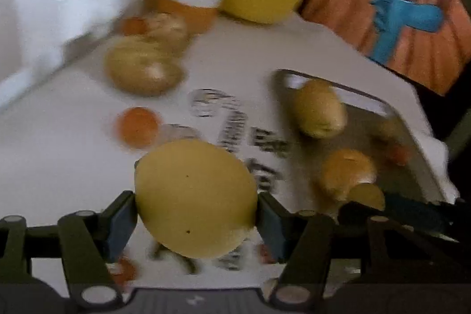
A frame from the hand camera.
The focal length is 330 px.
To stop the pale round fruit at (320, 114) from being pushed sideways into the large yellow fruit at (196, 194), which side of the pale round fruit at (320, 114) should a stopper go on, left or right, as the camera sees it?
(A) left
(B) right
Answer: A
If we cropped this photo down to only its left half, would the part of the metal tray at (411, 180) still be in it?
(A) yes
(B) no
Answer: B
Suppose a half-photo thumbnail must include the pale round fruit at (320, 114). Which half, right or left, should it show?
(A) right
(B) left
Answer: A
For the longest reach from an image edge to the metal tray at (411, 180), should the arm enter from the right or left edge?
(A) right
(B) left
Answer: B
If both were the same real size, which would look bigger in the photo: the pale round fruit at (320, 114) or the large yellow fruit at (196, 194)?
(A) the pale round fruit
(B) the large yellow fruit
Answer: B
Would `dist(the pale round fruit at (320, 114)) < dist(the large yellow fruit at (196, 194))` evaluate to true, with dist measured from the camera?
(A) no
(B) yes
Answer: A
